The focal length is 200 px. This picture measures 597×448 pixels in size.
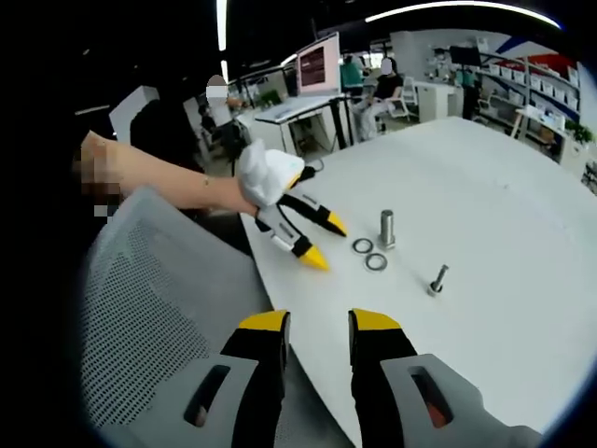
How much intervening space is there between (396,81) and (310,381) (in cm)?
256.4

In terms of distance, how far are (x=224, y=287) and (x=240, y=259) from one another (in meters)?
0.091

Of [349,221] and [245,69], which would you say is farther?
[245,69]

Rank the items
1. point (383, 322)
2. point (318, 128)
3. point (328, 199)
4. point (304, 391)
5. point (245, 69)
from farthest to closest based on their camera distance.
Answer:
point (245, 69), point (318, 128), point (328, 199), point (304, 391), point (383, 322)

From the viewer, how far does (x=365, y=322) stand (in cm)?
8.8

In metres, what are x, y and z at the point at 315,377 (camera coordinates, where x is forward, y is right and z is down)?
(0.182, 0.004, 0.184)

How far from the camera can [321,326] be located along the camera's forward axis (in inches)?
9.25

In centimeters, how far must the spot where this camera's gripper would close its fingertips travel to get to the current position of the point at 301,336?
14.0

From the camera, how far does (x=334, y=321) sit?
0.236m

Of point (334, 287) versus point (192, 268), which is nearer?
point (192, 268)

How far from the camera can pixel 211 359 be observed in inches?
2.16

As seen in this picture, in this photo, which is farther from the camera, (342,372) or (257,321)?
(342,372)

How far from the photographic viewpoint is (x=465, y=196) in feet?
1.108

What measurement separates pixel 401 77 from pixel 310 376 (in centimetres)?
262.1

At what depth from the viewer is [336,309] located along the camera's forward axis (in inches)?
9.79

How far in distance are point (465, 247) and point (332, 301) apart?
23.7 centimetres

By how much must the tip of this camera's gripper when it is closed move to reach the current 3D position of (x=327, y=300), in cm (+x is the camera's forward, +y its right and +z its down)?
(13.5, 1.1, 5.3)

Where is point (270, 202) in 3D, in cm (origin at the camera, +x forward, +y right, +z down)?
(25.0, -5.4, -2.7)

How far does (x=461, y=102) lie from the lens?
243.5 centimetres

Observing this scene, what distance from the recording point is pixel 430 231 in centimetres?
30.1

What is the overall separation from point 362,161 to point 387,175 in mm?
113

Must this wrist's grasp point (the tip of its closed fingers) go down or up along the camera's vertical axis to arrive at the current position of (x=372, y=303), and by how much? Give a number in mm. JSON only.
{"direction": "down", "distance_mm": 53}

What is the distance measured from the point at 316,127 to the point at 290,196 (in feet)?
7.758

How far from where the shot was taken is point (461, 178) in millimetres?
385

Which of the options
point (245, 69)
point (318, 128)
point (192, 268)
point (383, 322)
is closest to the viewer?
point (383, 322)

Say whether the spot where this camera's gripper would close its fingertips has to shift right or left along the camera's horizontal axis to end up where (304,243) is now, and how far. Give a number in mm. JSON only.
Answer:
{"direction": "left", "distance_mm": 22}

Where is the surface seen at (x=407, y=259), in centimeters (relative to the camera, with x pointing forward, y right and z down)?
(27.7, 14.7, 5.5)
